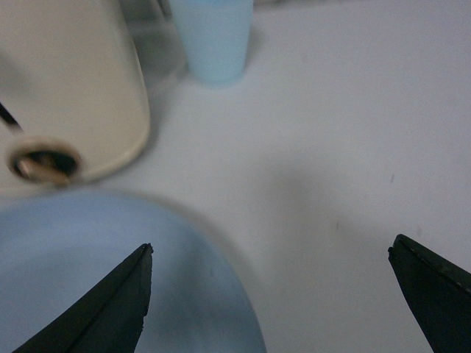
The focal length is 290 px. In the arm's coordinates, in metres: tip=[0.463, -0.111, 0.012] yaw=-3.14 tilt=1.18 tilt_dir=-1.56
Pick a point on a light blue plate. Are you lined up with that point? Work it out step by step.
Light blue plate: at (62, 240)
Going straight down, the gripper lands at: (251, 299)
Gap right in the picture ~ -0.122 m
Gap up in the picture ~ 0.039 m
Picture right, in the arm's axes = (cos(yaw), sin(yaw)) = (cos(-3.14), sin(-3.14)) = (-1.000, -0.002)
Picture up, in the arm's axes = (-sin(yaw), cos(yaw)) = (0.002, -1.000)
Move = gap right * picture right + gap up * picture up = -0.122 * (-1.000, -0.002) + 0.039 * (0.002, -1.000) = (0.122, -0.039) m
New position = tip + move = (0.463, -0.111) + (0.122, -0.039) = (0.585, -0.150) m
Distance to move = sqrt(0.122**2 + (-0.039)**2) = 0.128 m
Lined up (within 0.02 m)? 0.128 >= 0.02, so no
